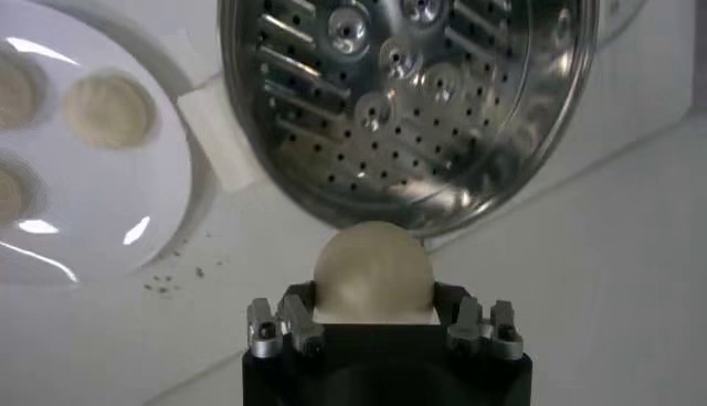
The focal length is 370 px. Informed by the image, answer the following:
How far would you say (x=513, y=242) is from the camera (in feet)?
1.795

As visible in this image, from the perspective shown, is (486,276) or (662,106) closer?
(486,276)

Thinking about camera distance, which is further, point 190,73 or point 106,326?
point 106,326

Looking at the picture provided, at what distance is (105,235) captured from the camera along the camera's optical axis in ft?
1.505

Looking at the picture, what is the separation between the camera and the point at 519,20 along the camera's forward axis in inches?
13.67

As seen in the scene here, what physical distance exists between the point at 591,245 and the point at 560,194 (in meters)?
0.125

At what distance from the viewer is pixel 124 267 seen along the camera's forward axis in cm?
46.7

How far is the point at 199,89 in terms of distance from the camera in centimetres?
26.0

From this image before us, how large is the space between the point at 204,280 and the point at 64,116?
10.25 inches

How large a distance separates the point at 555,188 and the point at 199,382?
66.0cm

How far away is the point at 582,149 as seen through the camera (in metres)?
0.614

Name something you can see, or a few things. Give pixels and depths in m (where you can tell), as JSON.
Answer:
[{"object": "baozi", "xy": [372, 275]}, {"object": "empty perforated steamer", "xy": [409, 100], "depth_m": 0.351}]

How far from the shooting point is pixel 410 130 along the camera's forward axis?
36.2 centimetres

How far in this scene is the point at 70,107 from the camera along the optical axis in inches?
14.66

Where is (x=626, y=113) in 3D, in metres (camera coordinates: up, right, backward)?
(0.159, 0.454, -0.612)

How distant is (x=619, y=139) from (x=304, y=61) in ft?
1.929

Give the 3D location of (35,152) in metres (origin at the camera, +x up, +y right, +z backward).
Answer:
(0.062, -0.364, -0.411)

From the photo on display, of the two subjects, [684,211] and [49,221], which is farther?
[684,211]
